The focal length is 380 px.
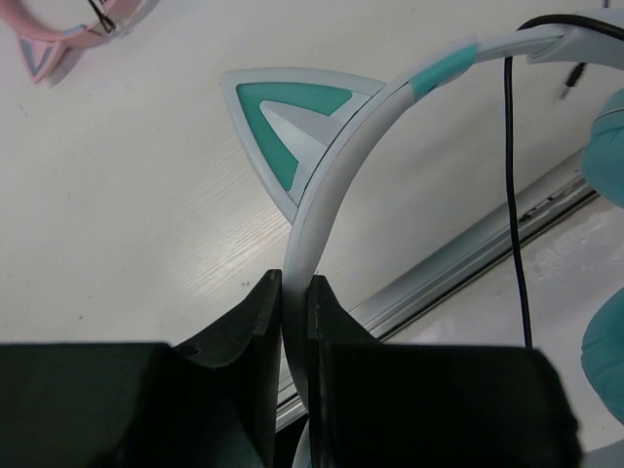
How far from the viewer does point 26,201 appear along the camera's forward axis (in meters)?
0.406

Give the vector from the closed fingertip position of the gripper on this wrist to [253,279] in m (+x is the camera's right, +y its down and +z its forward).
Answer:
(-0.052, 0.026, 0.238)

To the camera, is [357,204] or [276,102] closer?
[276,102]

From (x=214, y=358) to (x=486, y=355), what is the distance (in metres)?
0.049

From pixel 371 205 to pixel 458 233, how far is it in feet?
0.284

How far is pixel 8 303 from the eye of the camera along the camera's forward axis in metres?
0.418

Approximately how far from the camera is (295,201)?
12.9cm

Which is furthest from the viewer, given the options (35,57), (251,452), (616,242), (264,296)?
(35,57)

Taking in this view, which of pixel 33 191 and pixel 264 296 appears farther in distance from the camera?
pixel 33 191

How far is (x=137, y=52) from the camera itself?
38.1 centimetres

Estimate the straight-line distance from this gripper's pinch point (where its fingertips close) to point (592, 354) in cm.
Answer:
12.6

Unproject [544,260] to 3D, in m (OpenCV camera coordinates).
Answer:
(0.215, 0.021, 0.350)

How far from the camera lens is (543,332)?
35.5 centimetres

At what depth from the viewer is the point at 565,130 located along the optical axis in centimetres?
34.6

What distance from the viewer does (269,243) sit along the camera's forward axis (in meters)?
0.383

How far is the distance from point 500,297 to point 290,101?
31.4 cm

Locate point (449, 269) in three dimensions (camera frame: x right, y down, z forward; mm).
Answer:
(133, 31, 368)

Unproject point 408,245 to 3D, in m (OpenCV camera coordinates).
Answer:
(0.093, 0.007, 0.369)

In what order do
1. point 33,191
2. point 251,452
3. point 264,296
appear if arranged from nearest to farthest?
point 251,452, point 264,296, point 33,191

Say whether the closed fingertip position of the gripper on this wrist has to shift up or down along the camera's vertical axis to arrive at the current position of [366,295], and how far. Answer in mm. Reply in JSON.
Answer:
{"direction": "down", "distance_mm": 41}

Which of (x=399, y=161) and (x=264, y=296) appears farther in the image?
(x=399, y=161)

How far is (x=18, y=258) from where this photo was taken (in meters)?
0.413

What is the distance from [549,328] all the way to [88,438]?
40.9 cm

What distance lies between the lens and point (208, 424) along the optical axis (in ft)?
0.181

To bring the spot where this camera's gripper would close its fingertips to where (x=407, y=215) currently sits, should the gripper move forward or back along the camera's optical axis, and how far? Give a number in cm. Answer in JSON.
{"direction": "forward", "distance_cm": 21.8}

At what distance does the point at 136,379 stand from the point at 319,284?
0.095 metres

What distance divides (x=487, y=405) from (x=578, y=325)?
401mm
